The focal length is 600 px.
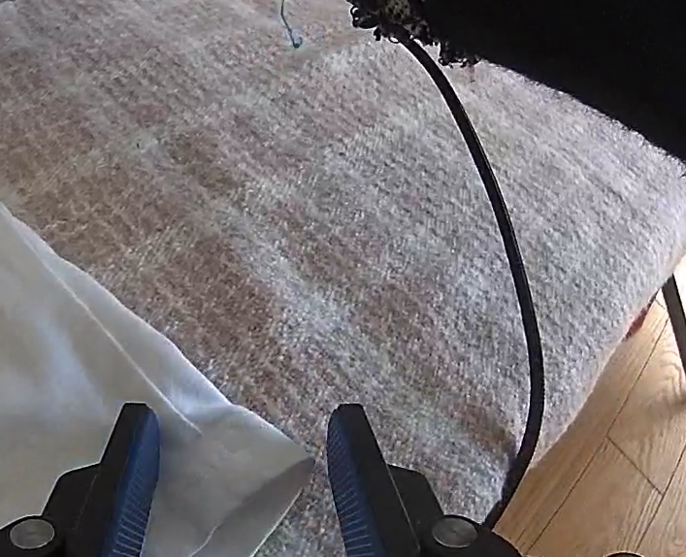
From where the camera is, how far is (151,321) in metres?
0.139

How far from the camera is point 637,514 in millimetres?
599

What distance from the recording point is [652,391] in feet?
2.356

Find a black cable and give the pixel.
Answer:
(510, 243)

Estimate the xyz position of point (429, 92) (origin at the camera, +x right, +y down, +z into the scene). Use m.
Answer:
(0.038, -0.078, 0.243)

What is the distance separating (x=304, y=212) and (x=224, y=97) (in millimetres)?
59

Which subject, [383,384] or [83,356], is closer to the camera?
[83,356]

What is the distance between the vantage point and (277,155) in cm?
18.9

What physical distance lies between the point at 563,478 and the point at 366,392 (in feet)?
1.808

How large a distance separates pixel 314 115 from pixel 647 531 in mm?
637

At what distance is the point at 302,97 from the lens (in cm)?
21.3

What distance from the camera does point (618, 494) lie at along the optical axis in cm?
60.8

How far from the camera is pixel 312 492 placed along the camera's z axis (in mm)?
125

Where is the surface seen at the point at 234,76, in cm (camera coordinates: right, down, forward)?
(-3.9, -7.6, 21.1)

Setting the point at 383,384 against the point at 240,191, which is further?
the point at 240,191

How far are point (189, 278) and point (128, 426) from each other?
5.5 centimetres

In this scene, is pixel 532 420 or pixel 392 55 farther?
pixel 392 55

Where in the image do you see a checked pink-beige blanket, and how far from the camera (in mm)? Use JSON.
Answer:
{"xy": [254, 205], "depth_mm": 171}

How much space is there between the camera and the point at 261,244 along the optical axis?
0.163m
